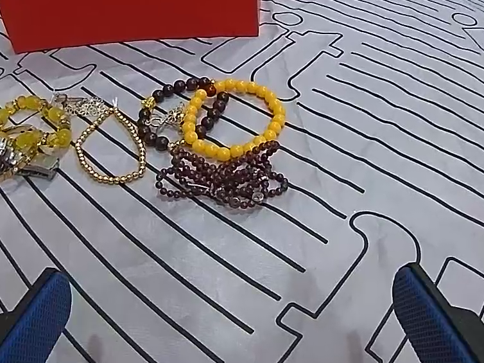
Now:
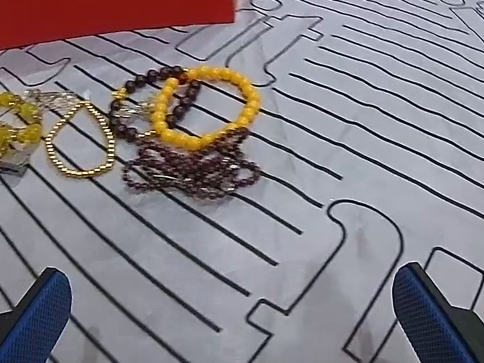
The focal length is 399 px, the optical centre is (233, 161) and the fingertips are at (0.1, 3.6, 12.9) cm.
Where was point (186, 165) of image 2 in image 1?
[218, 175]
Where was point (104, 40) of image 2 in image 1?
[130, 48]
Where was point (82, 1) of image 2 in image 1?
[106, 9]
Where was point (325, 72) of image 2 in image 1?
[346, 89]
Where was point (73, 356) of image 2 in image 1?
[109, 357]
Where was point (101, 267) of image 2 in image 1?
[135, 271]
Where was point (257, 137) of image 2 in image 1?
[285, 150]
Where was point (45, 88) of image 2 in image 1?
[71, 93]
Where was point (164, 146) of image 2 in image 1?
[196, 156]
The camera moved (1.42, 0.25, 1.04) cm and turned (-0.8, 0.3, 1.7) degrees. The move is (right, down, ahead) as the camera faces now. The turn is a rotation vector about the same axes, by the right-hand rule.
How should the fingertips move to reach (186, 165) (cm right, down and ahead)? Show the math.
Same point in image 1: (218, 175)
Lens distortion: small
Without the rotation = (218, 175) rotated by (0.8, -0.3, -1.7) degrees = (216, 170)
Parallax in x = 216 - 186 = 30 px
Pixels from centre = 216 - 233 = -17 px
Depth = (focal length * move right - pixels from centre * move ahead) / parallax = (399 * 1.42 - (-17) * 1.04) / 30 = (566.58 - (-17.68)) / 30 = 584.26 / 30 = 19.5 cm
Right of the camera = (x - centre x) * depth / focal length = (186 - 233) * 19.5 / 399 = -2.3 cm
Down from the camera = (y - centre y) * depth / focal length = (165 - 161) * 19.5 / 399 = 0.2 cm
From the fingertips = (right, down, depth) - fingertips = (-2.3, 0.2, 19.5) - (0.1, 3.6, 12.9) = (-2.4, -3.4, 6.6) cm
Would closing now pinch that exact spot? no
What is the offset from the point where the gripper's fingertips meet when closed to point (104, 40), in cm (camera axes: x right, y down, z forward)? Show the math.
Same point in image 1: (130, 48)
Lens distortion: too large to triangulate
Estimated depth ≈ 29.4 cm
Right of the camera ≈ -10.1 cm
Down from the camera ≈ -9.5 cm
From the fingertips = (right, down, depth) - fingertips = (-10.1, -9.5, 29.4) - (0.1, 3.6, 12.9) = (-10.2, -13.1, 16.5) cm
Would closing now pinch that exact spot? no
